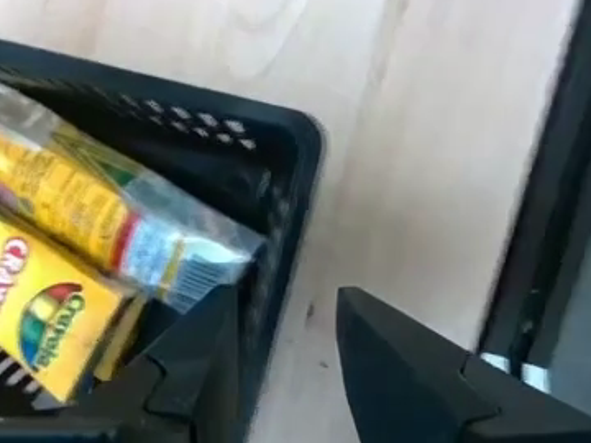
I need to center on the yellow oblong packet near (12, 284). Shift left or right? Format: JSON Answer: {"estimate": "left"}
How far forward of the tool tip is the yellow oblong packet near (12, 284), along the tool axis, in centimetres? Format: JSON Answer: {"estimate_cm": 4.0}
